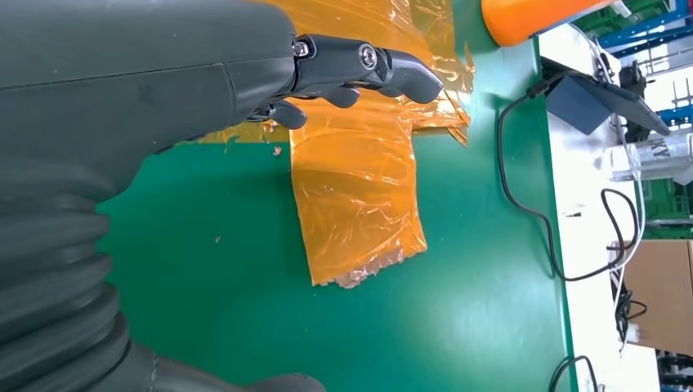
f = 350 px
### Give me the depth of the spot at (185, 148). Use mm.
Maybe 188mm.

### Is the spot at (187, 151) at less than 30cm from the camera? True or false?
true

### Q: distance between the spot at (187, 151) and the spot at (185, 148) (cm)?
0.2cm

